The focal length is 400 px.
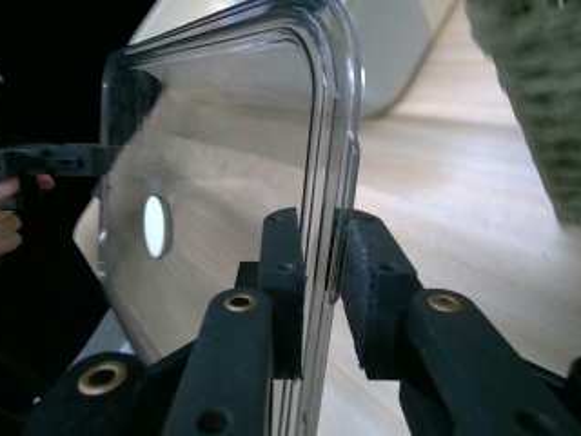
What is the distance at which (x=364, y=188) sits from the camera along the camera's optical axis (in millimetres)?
221

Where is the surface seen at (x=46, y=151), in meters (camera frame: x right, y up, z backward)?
(-0.192, 0.052, -0.306)

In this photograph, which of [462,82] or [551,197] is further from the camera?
[462,82]

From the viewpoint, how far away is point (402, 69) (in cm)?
22.7

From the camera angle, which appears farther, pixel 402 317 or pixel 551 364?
pixel 551 364

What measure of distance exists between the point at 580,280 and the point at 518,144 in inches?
2.62

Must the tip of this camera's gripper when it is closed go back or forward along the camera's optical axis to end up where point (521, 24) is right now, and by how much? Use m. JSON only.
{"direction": "back", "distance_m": 0.032}

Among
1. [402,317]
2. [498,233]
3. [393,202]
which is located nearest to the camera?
[402,317]

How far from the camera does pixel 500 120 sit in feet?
0.62

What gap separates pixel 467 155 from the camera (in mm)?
191

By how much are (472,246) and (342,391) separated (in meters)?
0.09

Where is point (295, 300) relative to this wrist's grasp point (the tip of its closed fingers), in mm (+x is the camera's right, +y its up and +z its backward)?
(-6, -10, 35)

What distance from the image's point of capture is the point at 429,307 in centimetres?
7.0

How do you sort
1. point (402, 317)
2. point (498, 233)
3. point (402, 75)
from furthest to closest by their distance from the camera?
point (402, 75) > point (498, 233) > point (402, 317)

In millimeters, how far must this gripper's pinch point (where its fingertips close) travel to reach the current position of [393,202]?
104

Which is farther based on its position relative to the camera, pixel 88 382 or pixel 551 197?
pixel 551 197

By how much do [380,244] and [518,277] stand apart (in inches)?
3.81

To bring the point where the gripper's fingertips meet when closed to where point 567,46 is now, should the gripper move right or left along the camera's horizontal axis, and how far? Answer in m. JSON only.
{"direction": "right", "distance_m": 0.049}

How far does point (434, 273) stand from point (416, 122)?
0.09 meters

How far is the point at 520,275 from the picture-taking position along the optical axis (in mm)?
154

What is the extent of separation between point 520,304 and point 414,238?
53mm

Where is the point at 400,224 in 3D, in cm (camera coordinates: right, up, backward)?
(5.4, -0.3, -19.7)

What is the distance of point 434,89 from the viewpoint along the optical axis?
0.22m

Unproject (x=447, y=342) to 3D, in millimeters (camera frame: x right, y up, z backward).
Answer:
(24, -19, -61)

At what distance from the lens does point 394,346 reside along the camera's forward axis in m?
0.08

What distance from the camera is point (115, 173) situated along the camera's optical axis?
330mm

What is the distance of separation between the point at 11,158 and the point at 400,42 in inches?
11.14
